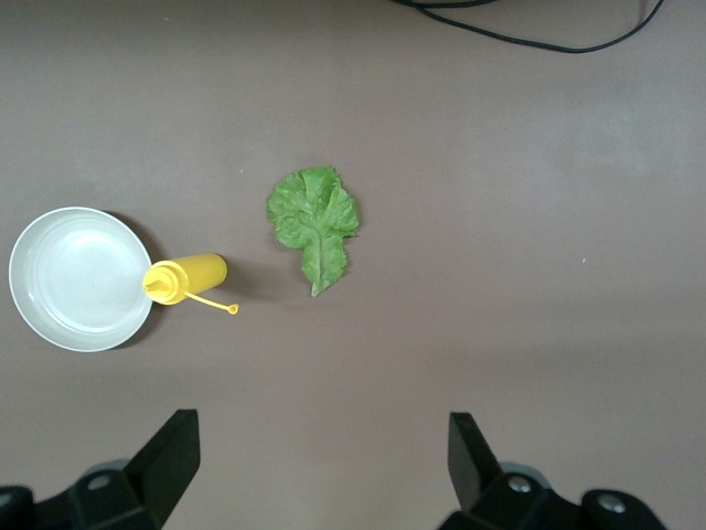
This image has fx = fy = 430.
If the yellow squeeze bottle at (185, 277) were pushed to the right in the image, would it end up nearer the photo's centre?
Yes.
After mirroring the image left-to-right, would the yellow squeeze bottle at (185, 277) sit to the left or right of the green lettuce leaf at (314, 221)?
Right.
